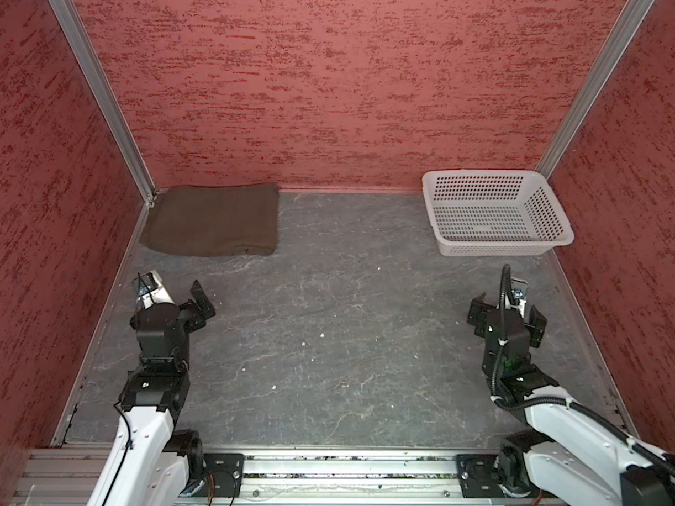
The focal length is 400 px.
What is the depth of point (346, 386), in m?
0.87
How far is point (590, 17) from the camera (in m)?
0.88
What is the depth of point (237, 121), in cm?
107.3
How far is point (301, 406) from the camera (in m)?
0.84
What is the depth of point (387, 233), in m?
1.15
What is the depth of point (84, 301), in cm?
95.2
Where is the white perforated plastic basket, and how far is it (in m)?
(515, 212), 1.181 m
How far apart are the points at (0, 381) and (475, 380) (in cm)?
91.9
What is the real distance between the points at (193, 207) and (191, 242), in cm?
18.2
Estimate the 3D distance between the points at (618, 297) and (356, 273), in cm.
60.6
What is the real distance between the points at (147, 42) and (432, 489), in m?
1.11
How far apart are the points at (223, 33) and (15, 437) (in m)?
0.90
